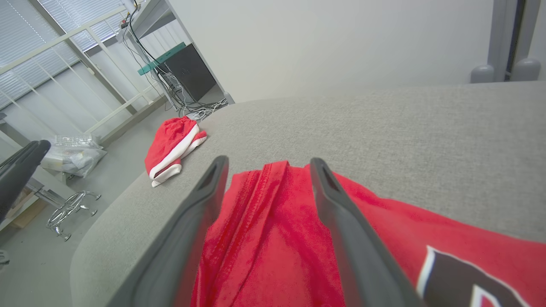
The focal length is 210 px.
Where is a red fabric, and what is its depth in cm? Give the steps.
Pixel: (173, 130)
Edges: (144, 160), (186, 117)
Apparent size = √((186 − 144)² + (160 − 117)²) = 60 px
Real size ≈ 12.9 cm
Depth = focal length × real size ÷ apparent size = 210 × 12.9 ÷ 60 = 45.1 cm
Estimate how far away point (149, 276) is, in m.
0.051
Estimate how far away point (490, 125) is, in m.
0.175
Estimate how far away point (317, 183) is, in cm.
9.3
